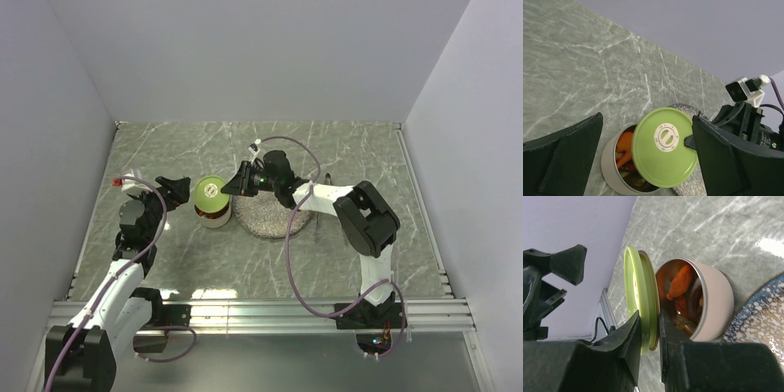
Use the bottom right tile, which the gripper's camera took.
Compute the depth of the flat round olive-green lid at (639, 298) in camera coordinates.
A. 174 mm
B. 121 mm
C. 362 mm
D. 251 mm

B

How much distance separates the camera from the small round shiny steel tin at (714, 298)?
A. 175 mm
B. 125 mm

A

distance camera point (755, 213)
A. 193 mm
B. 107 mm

A

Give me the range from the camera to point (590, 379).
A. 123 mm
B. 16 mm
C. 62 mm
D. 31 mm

D

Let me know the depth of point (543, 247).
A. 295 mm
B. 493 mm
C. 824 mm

B

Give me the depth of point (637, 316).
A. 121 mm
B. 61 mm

A

